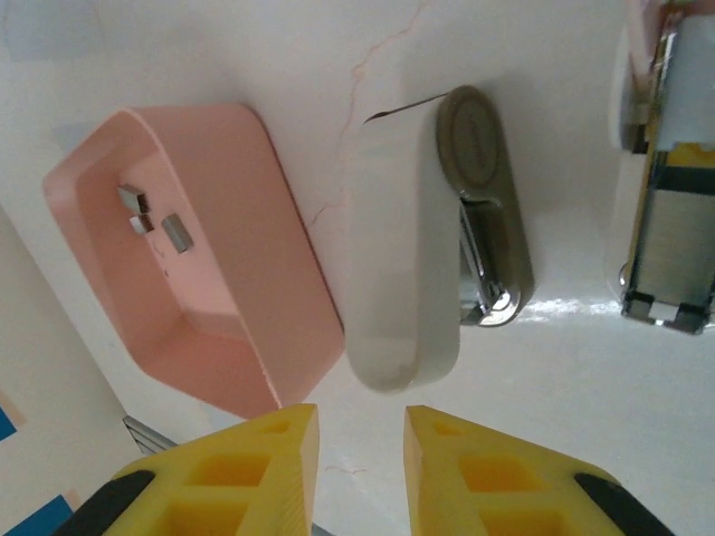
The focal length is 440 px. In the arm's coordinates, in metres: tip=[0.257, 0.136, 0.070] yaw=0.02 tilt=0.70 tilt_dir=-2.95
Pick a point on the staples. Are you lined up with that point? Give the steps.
Staples: pixel (175, 232)
Spot straight below the gripper: (402, 384)
Error right in the picture ≈ -0.177 m
Error up in the picture ≈ -0.036 m, ignoring height (the point only appears above the landing spot because of the viewpoint)
Picture right, in the arm's axes = (cos(yaw), sin(yaw)) = (cos(0.02), sin(0.02)) = (1.000, 0.020)
Picture up, in the arm's axes = (-sin(yaw), cos(yaw)) = (-0.020, 1.000)
Move = error right · picture right + error up · picture up = -0.177 · (1.000, 0.020) + (-0.036) · (-0.020, 1.000) = (-0.176, -0.040) m
Goal = tip + move = (0.257, 0.136) + (-0.176, -0.040) = (0.081, 0.096) m
Distance to move = √((-0.176)² + (-0.040)²) = 0.180 m
Lined up (within 0.02 m)? 0.180 ≥ 0.02, so no
